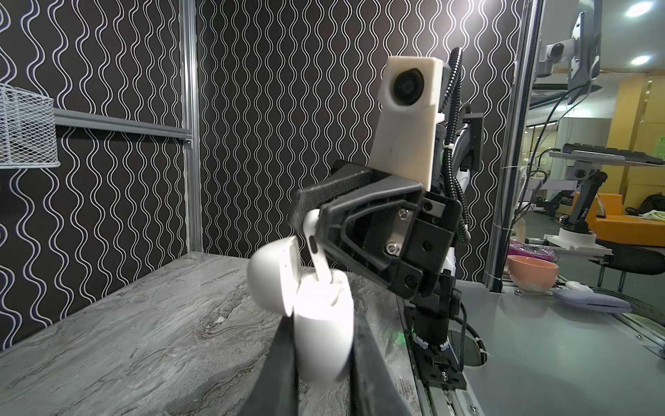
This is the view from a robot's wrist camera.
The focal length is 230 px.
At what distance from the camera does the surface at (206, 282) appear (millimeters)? 650 mm.
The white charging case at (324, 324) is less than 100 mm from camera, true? Yes.
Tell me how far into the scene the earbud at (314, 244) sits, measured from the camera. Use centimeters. 10.1 cm.
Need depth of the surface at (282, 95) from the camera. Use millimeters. 762 mm.
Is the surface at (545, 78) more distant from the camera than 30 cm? Yes.
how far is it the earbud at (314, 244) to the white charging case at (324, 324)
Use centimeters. 3.4 cm.
